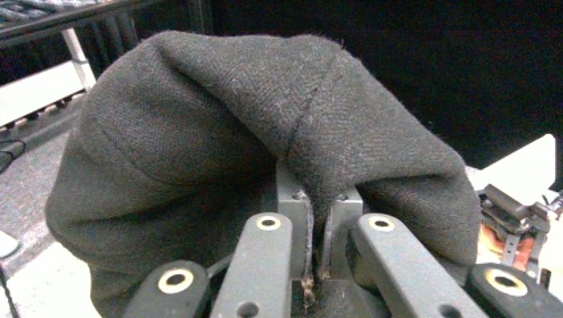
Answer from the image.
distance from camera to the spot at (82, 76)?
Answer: The spot at (82, 76) appears at a camera distance of 1.49 m.
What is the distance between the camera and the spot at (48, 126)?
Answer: Seen from the camera, the spot at (48, 126) lies at a depth of 1.67 m.
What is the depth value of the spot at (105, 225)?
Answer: Looking through the camera, the spot at (105, 225) is about 0.12 m away.
